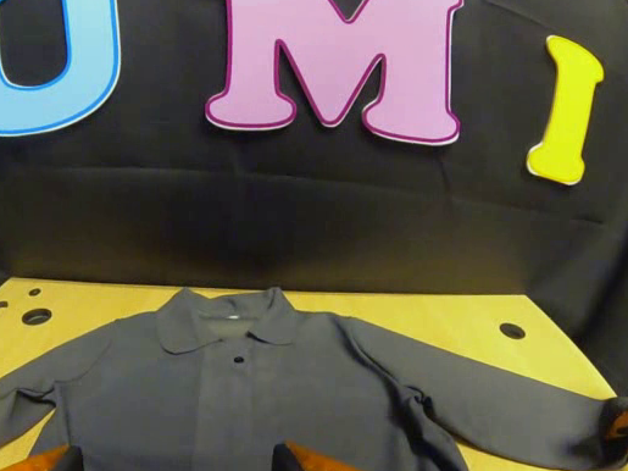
Input: Can you tell how far point <468, 223> is from the camera? Tell me briefly.
Output: The depth is 64.4 cm.
Input: Could you estimate how far point <413, 55> is from the camera? Tell me briefly.
Output: I'd estimate 47.3 cm.
Input: Need the closer of point <116, 22> and point <322, 173> to the camera. Tell me briefly.
Output: Point <116, 22> is nearer the lens.
Input: Can you tell if point <205, 461> is more than 15 cm away from the camera?
Output: Yes
Input: Checking: how far is point <116, 22> from point <413, 55>? Tell me briefly.
Output: Estimated: 38.7 cm.
